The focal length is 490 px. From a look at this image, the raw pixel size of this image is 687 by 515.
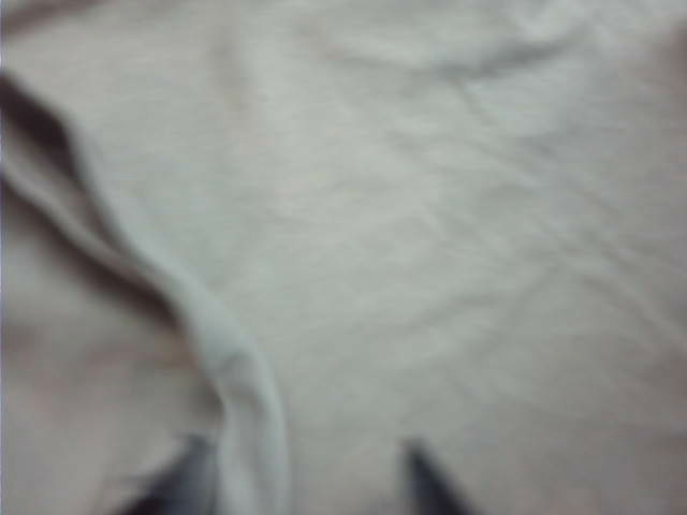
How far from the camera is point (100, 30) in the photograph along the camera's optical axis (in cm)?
16.7

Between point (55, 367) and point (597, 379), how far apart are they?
0.641ft

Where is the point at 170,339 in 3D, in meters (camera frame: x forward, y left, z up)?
(0.156, 0.058, -0.026)

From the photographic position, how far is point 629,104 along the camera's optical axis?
22.4cm

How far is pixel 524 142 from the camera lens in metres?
0.206

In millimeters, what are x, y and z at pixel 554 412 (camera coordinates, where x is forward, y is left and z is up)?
(191, -79, -60)

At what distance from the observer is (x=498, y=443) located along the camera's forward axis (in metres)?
0.182

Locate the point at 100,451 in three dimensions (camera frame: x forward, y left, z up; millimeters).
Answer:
(146, 75, -57)

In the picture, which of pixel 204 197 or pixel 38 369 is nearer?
pixel 38 369

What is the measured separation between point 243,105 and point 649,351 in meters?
0.192

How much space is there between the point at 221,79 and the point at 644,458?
222 millimetres

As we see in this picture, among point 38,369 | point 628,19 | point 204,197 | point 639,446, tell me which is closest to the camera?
point 38,369

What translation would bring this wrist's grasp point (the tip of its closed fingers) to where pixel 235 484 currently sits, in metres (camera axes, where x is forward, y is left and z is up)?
(0.058, 0.027, -0.033)

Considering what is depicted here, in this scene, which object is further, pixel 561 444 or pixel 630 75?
pixel 630 75

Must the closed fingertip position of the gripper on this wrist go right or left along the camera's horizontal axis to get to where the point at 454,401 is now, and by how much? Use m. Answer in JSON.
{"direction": "right", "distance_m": 0.046}

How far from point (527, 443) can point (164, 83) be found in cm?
18.6

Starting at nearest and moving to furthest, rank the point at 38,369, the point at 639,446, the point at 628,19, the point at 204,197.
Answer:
the point at 38,369
the point at 204,197
the point at 639,446
the point at 628,19

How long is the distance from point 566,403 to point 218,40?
0.191 meters

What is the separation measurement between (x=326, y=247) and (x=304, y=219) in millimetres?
13

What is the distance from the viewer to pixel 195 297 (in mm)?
159

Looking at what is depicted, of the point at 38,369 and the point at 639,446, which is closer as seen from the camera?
the point at 38,369

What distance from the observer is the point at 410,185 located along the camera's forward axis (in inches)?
7.45

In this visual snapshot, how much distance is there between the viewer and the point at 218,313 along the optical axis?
16.0 centimetres

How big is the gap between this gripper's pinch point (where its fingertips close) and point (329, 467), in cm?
7.3

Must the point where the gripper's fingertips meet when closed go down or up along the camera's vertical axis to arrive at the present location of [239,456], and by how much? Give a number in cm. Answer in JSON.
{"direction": "down", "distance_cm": 2.5}

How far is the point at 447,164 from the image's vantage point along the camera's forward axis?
195 mm

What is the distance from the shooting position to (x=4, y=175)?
15.1 cm
